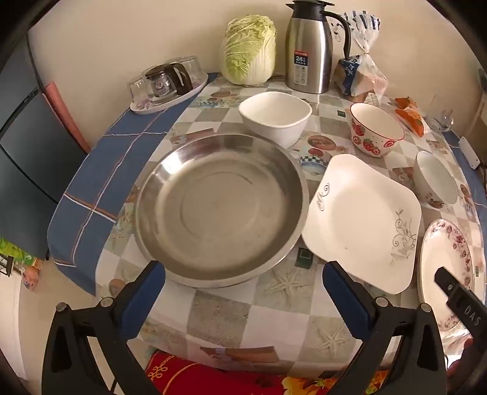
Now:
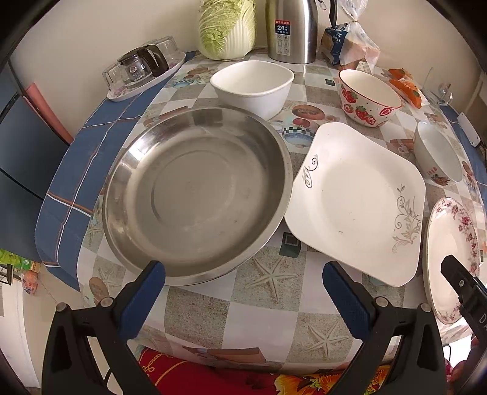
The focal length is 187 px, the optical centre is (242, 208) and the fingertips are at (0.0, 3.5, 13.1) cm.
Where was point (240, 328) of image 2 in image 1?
[258, 329]
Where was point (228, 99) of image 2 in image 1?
[253, 127]
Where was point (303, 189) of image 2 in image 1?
[317, 211]
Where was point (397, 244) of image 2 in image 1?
[395, 259]
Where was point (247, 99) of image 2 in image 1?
[271, 129]
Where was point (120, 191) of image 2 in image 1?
[151, 201]
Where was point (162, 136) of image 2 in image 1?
[193, 155]
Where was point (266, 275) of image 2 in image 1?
[283, 283]
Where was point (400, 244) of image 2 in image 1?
[397, 259]
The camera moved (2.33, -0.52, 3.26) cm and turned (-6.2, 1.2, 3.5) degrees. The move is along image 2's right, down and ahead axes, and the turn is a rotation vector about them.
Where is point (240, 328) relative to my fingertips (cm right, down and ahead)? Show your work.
Same point in image 1: (258, 329)
Lens distortion: significant, but it mostly cancels in the depth
Without the rotation = (258, 329) rotated by (6.2, -1.2, -3.5) degrees = (260, 301)
Shift in y = 301 - 328 = -27 px
Pixels from centre = 301 - 208 = 93 px
Depth = (focal length * move down - pixels from centre * move ahead) / shift = (187 * (-0.52) - 93 * 3.26) / (-27) = (-97.24 - 303.18) / (-27) = -400.42 / (-27) = 14.8 cm
Right of the camera: about -0.2 cm
Down from the camera: about 11.2 cm
Offset = (right, down, depth) - fingertips = (-0.2, 11.2, 14.8) - (0.0, 3.5, 13.1) = (-0.2, 7.7, 1.7) cm
Between the fingers? no
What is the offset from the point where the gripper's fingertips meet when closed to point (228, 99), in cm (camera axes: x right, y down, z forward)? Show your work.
Same point in image 1: (253, 127)
Lens distortion: too large to triangulate
Depth by eye: about 21.3 cm
Right of the camera: about -1.9 cm
Down from the camera: about -14.3 cm
Offset = (right, down, depth) - fingertips = (-1.9, -14.3, 21.3) - (0.0, 3.5, 13.1) = (-1.9, -17.8, 8.2) cm
Between the fingers? no
